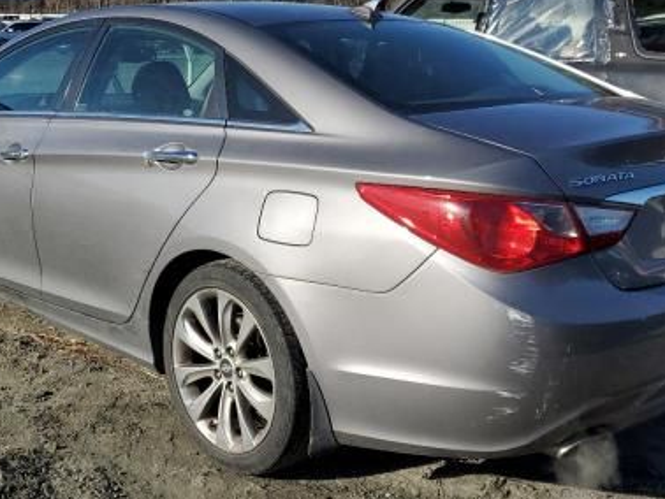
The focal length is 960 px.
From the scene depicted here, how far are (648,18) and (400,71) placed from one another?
3.01 meters

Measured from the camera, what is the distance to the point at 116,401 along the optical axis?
385cm

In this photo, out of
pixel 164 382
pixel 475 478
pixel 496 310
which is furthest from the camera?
pixel 164 382

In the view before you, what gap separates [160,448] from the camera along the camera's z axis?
11.3ft

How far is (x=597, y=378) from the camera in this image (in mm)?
2681

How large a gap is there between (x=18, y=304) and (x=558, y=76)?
252 centimetres

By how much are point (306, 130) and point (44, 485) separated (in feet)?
4.76

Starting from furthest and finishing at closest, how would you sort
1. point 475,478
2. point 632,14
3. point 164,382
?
point 632,14 → point 164,382 → point 475,478

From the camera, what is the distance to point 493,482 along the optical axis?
10.8 feet

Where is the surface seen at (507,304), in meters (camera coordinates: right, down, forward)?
(0.46, 0.15, 2.58)

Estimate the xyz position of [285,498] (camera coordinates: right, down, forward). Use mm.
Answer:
(-152, 807, 3130)

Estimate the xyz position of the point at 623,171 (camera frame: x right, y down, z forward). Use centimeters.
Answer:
(84, -23, 282)

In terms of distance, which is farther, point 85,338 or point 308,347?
point 85,338

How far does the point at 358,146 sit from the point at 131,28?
1463 mm

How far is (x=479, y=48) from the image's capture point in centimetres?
393

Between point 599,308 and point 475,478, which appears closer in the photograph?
point 599,308

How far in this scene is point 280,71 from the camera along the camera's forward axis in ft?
10.6

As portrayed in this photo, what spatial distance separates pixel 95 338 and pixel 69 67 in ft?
3.91

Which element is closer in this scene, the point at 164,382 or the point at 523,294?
the point at 523,294

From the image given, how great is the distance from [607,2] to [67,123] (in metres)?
3.38

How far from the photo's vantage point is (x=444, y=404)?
107 inches

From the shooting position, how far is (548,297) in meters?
2.60

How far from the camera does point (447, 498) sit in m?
3.18
